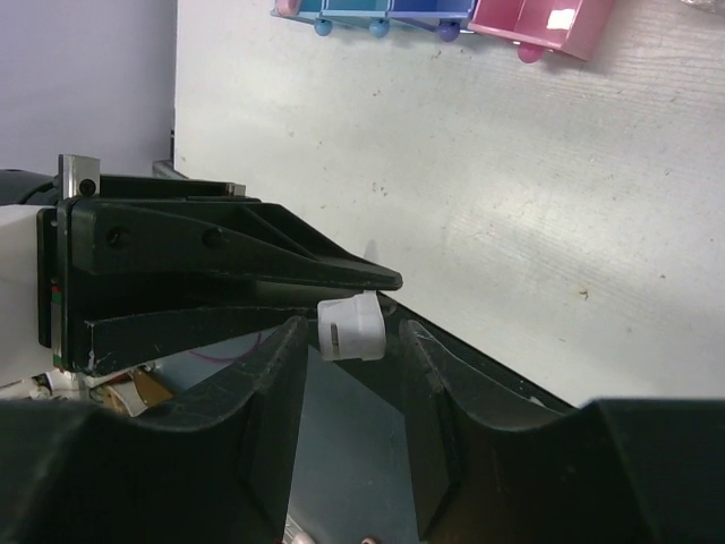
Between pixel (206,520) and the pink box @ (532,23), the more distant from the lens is the pink box @ (532,23).
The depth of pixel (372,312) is 0.154 m.
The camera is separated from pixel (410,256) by 0.503 m.
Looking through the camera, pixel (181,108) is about 0.731 m away.
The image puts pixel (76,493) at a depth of 0.034 m.
